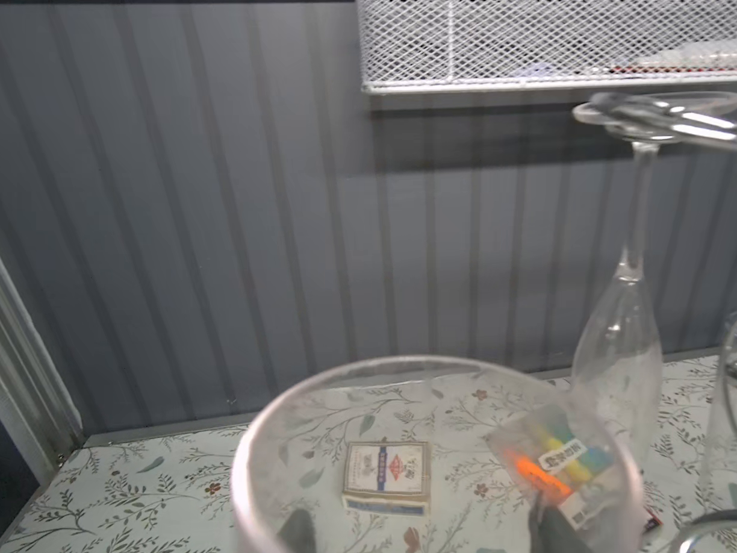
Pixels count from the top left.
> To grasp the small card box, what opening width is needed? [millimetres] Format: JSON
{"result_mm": 24}
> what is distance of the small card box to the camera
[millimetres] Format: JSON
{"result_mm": 111}
